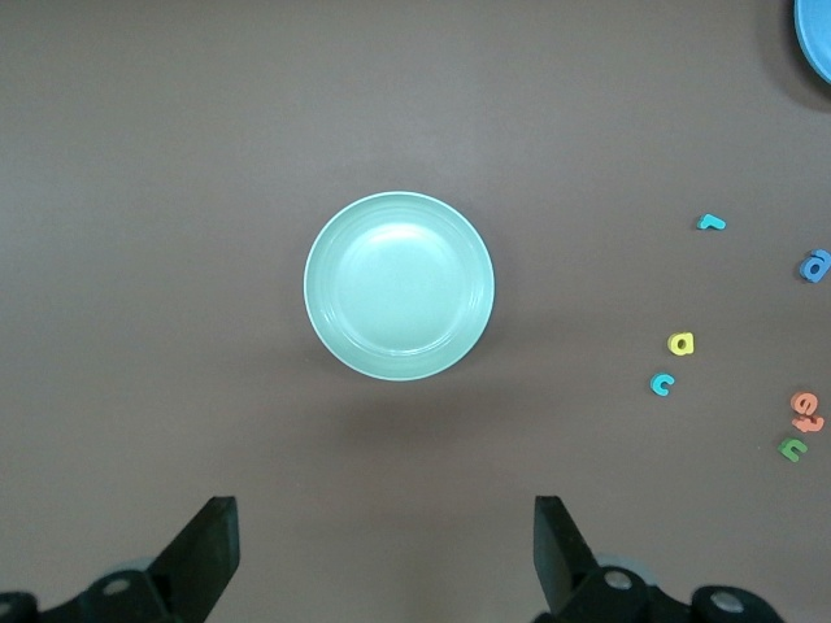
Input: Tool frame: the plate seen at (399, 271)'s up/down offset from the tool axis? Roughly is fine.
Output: Up: 77 mm
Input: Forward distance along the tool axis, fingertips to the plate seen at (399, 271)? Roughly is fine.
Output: 383 mm
